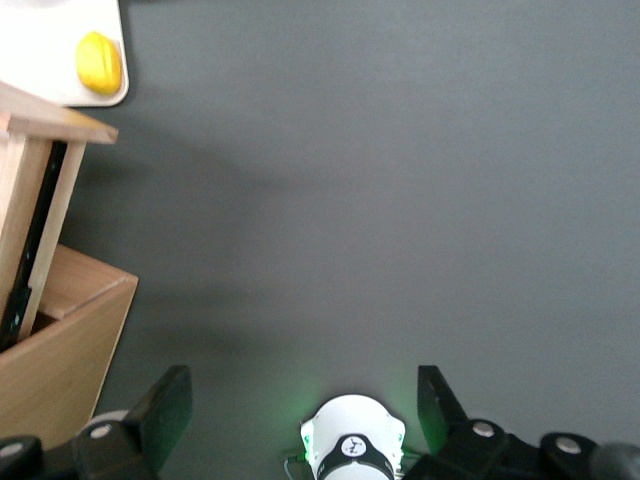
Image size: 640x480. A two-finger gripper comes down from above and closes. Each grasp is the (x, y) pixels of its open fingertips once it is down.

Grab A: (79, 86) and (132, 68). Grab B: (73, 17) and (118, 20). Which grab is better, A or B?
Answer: A

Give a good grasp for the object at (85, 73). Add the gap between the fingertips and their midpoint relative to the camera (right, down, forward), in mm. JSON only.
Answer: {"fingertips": [[71, 61], [132, 56]], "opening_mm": 90, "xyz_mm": [-323, -264, 554]}

